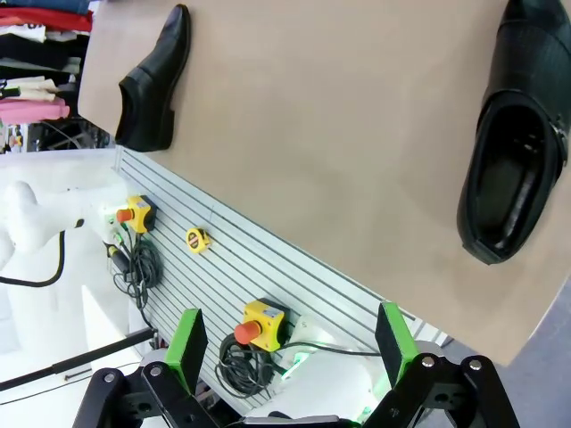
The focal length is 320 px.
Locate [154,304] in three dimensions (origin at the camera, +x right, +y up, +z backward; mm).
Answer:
(-410, -269, -937)

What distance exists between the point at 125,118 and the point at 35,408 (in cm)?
202.0

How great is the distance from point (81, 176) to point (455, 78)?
206.2cm

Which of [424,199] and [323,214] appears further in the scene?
[323,214]

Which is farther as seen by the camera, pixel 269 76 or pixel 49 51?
pixel 49 51

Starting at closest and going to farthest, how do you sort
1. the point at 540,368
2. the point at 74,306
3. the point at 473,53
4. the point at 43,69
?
1. the point at 473,53
2. the point at 540,368
3. the point at 43,69
4. the point at 74,306

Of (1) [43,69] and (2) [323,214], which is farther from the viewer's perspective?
(1) [43,69]

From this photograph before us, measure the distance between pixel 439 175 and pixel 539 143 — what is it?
0.112m

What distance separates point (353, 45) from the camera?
0.330m

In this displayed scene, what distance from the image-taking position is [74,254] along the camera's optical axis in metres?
1.746

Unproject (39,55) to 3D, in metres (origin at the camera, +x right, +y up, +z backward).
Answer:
(-1.268, 0.842, -1.164)

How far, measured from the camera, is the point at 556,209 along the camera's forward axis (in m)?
0.231

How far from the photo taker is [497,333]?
0.278 m

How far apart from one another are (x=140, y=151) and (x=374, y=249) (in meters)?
0.418

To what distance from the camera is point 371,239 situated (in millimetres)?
356

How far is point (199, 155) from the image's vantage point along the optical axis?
0.507 meters

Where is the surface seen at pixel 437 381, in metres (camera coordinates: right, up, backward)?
(0.048, -0.051, -0.085)

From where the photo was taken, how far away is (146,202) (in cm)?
85.1

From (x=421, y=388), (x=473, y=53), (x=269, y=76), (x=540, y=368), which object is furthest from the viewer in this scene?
(x=540, y=368)

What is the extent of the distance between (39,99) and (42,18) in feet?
1.515

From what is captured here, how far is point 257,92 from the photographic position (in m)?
0.420

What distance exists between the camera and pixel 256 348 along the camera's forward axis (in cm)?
66.1

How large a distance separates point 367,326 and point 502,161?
1.200 feet
